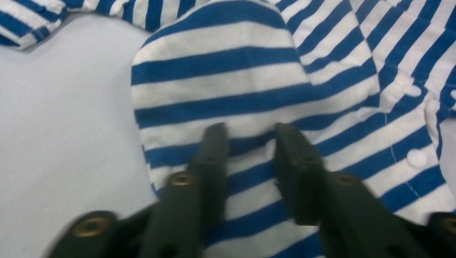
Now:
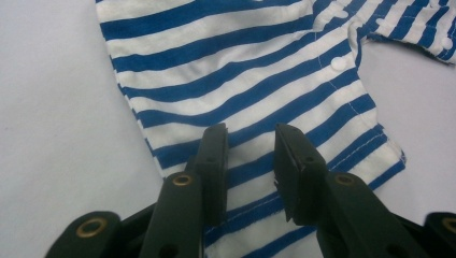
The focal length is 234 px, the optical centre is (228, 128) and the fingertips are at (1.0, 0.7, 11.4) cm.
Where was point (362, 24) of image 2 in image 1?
[438, 101]
